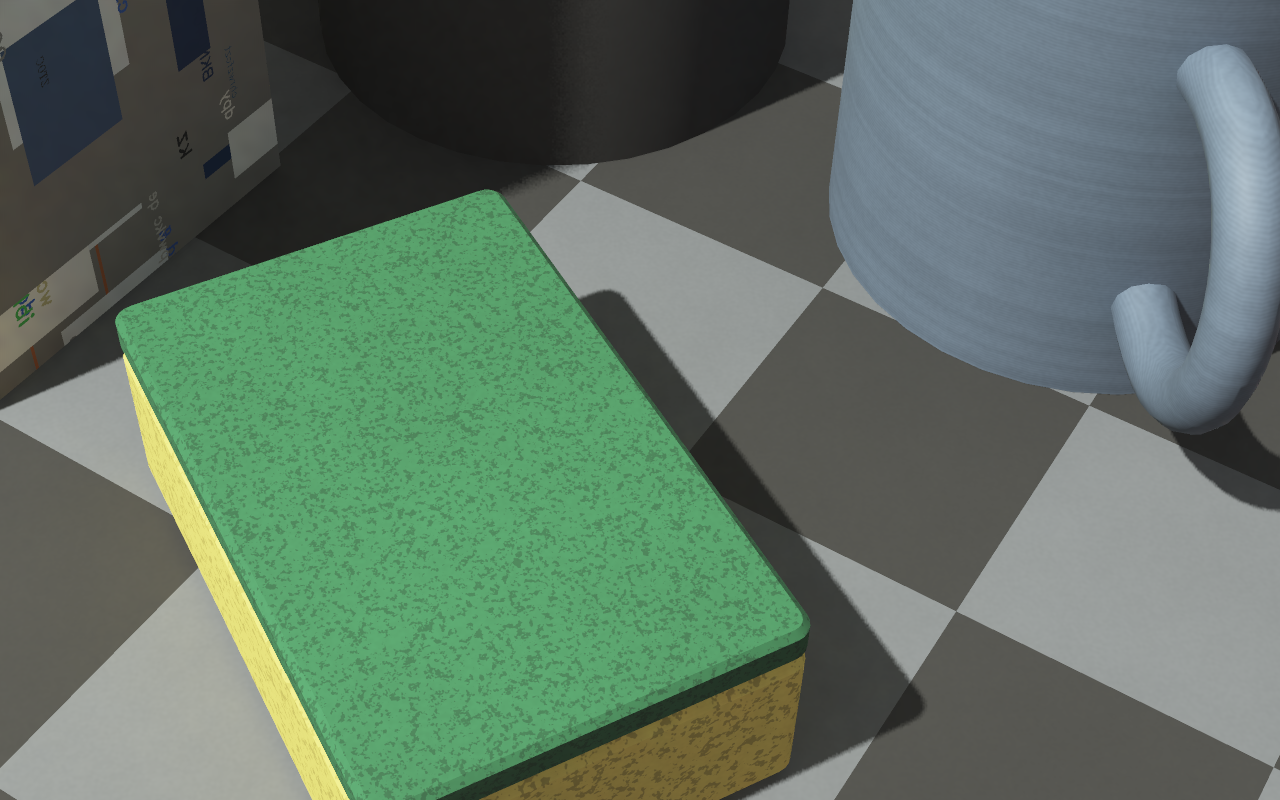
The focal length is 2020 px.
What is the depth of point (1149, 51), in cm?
27.1
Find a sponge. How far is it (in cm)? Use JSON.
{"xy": [460, 526], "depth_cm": 25.6}
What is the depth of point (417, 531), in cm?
25.6
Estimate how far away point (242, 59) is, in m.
0.327
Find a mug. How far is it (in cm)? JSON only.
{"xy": [1071, 190], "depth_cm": 29.1}
